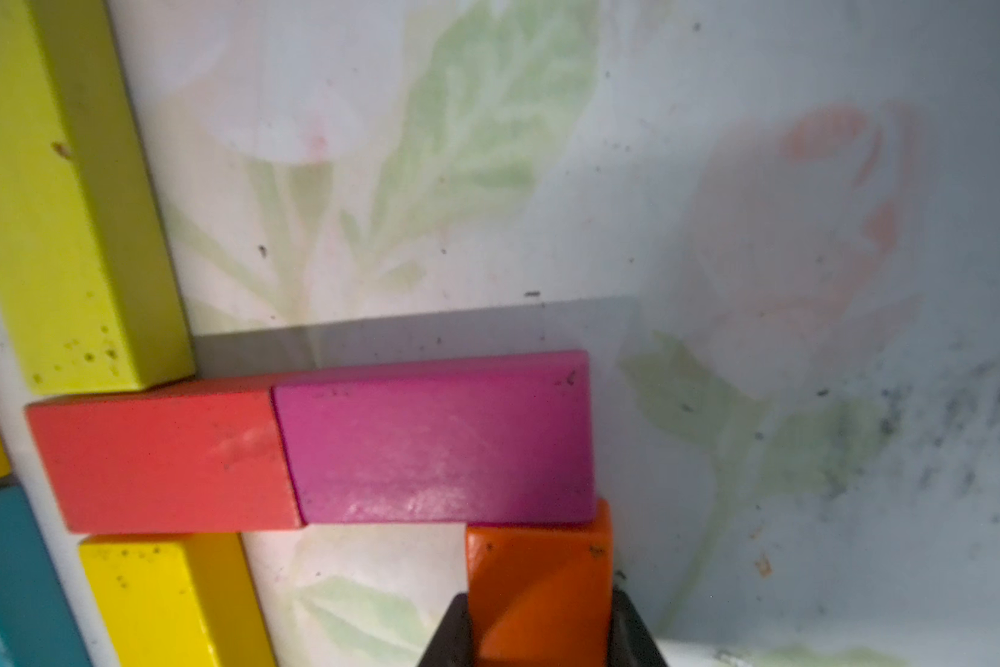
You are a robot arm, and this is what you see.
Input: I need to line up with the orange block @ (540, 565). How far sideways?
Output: Just about 0.1 in to the right.
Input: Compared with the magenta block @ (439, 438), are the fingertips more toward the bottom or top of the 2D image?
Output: The fingertips are closer to the bottom edge than the magenta block @ (439, 438).
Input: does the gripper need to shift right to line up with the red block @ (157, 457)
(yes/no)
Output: no
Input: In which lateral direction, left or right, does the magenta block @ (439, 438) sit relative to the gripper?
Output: The answer is left.
